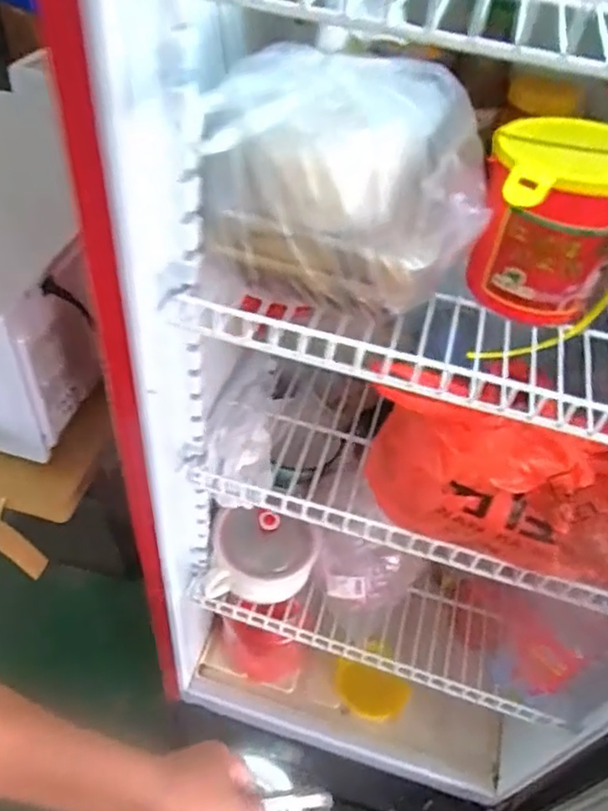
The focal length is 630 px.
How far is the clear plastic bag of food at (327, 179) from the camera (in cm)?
43.8
